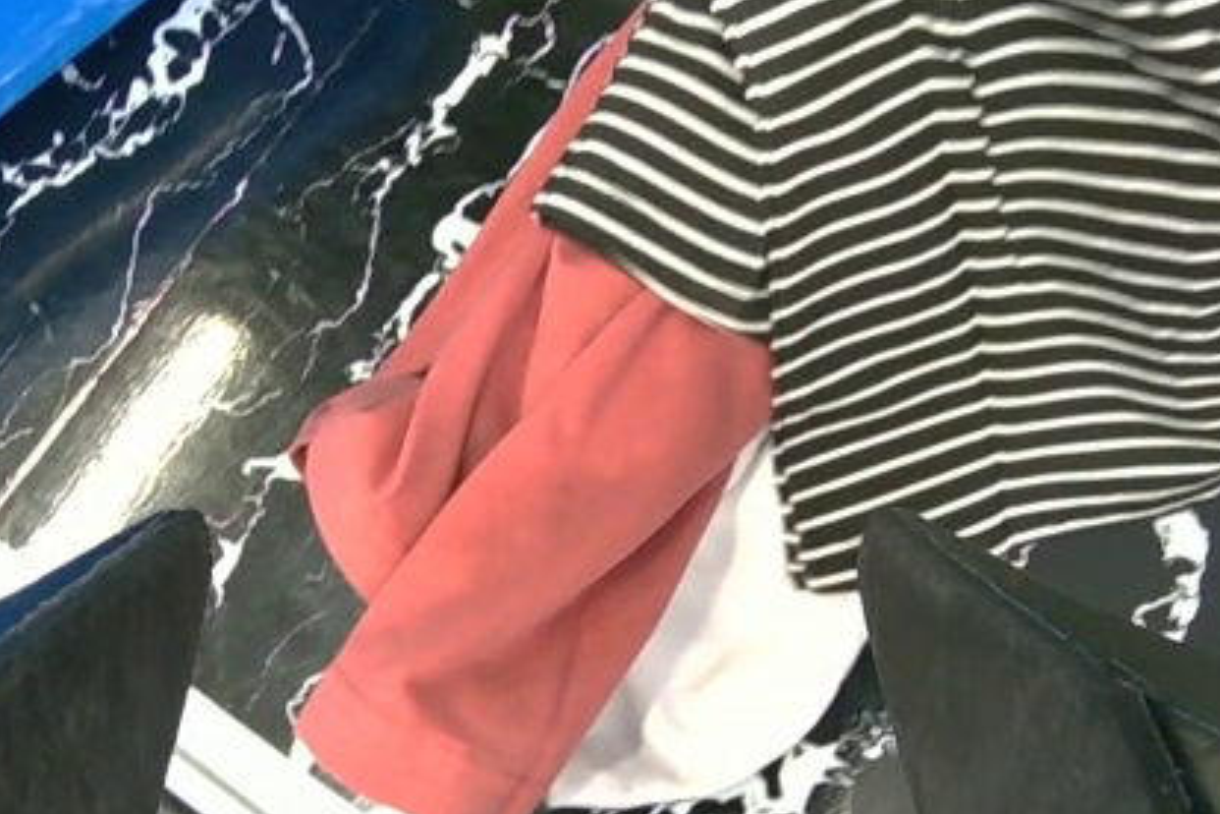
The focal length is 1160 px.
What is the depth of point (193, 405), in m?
0.403
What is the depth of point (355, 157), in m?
0.417
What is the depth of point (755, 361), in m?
0.351
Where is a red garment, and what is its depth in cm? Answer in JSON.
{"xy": [517, 488], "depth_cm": 34.3}
